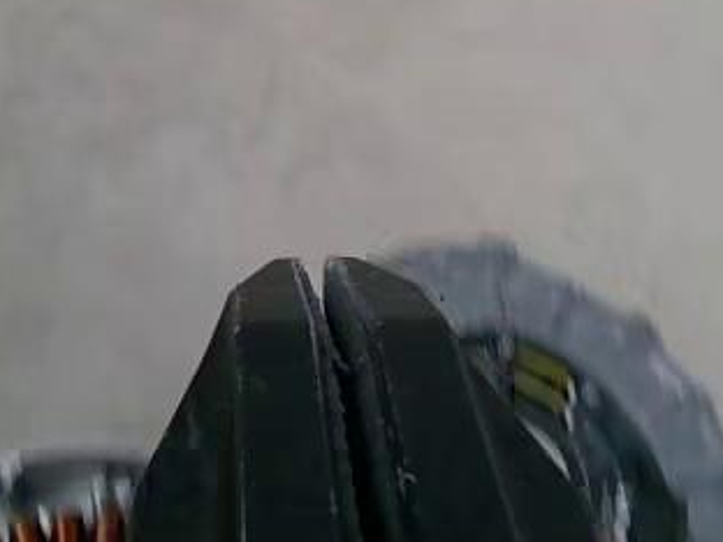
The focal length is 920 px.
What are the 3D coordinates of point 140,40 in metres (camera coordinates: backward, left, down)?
(-0.213, 0.053, -0.055)

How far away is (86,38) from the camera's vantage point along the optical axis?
0.21 meters

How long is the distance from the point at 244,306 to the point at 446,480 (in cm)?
2.5

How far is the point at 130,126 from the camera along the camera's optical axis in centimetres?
20.1

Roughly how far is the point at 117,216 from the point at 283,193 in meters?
0.04

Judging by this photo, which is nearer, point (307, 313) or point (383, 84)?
point (307, 313)

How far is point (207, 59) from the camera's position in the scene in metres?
0.21

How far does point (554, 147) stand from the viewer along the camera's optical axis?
227 millimetres

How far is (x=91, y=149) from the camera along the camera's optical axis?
0.20 meters

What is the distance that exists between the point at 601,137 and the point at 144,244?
0.12 metres

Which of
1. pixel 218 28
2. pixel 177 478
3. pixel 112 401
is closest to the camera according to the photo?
pixel 177 478

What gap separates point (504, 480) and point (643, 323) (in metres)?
0.14

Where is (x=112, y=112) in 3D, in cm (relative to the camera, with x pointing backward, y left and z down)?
(-20.2, 5.6, -3.6)

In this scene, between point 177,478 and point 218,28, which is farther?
point 218,28

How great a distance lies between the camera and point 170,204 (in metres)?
0.19

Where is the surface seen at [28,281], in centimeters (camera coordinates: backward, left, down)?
(-17.8, 6.7, 0.2)

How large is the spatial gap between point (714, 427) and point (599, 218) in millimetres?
52

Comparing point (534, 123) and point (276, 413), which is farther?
point (534, 123)

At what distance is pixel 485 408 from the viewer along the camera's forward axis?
0.236ft

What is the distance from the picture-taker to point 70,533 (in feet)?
0.45

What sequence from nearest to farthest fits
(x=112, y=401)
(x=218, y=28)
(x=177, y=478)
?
(x=177, y=478), (x=112, y=401), (x=218, y=28)

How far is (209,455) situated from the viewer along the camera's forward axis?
0.222ft

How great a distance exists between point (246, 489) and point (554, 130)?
18.2 cm
